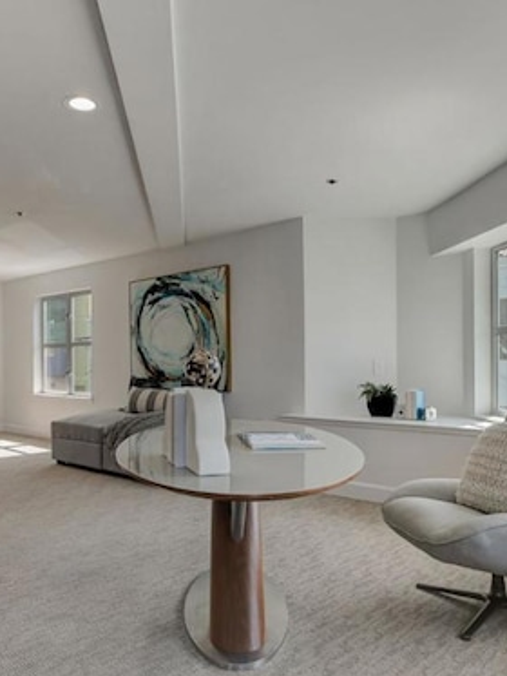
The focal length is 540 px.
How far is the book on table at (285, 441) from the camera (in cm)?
227.2
